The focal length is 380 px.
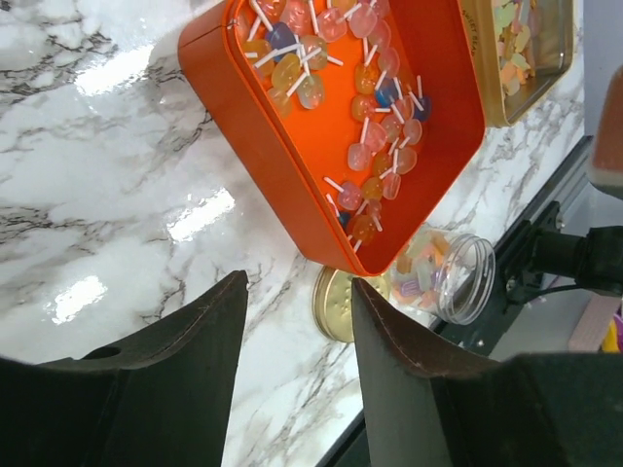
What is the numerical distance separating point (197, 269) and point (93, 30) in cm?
13.5

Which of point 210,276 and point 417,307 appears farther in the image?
point 417,307

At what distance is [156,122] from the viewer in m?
0.21

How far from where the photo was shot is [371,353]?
0.10 metres

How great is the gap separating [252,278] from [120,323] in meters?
0.09

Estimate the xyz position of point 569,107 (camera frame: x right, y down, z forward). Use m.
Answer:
(0.410, -0.210, 0.604)

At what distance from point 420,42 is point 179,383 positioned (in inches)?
12.51

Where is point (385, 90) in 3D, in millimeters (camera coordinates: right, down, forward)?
(58, -118, 304)

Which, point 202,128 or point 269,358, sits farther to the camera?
point 269,358

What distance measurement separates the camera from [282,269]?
0.28 m

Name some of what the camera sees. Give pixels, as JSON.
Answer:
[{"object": "clear jar", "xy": [457, 282]}]

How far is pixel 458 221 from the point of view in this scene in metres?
0.43

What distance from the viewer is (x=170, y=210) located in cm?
21.9

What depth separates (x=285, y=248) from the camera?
27.8 centimetres

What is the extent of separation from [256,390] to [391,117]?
24.2cm

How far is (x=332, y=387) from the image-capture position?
338 mm

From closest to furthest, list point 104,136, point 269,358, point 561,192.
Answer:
point 104,136
point 269,358
point 561,192

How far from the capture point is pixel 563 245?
534mm
